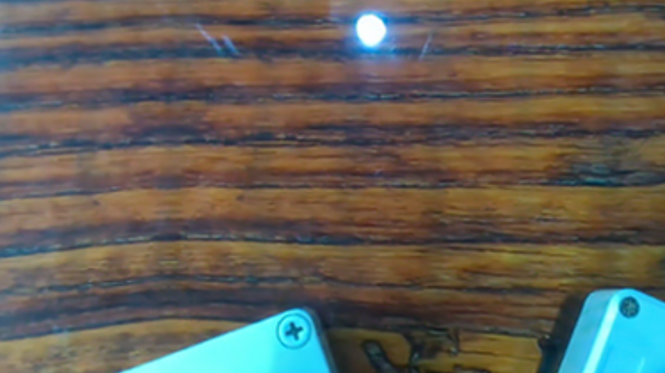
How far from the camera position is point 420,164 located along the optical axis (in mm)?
367

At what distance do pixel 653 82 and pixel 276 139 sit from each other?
0.578 feet

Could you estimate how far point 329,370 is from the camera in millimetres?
271

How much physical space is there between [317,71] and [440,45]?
0.06 meters

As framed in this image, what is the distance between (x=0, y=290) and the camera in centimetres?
36.2

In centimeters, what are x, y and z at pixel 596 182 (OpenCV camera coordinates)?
(12.0, -0.2, 36.4)

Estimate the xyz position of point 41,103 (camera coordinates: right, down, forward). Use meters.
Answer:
(-0.134, -0.038, 0.375)

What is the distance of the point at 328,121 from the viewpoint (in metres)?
0.37

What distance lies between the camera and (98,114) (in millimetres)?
374

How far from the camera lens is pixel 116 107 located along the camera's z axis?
14.74 inches

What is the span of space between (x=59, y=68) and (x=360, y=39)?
0.459ft

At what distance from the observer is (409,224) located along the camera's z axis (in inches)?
14.28

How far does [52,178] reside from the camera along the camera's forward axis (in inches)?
14.55

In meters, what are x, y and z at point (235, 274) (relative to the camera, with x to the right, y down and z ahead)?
(-0.044, 0.040, 0.361)

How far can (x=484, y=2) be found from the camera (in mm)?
378

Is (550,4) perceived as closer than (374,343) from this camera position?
No

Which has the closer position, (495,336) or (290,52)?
(495,336)

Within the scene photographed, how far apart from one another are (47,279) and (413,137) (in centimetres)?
17.7

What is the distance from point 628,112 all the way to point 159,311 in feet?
0.76

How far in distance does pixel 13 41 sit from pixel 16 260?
10.2 centimetres
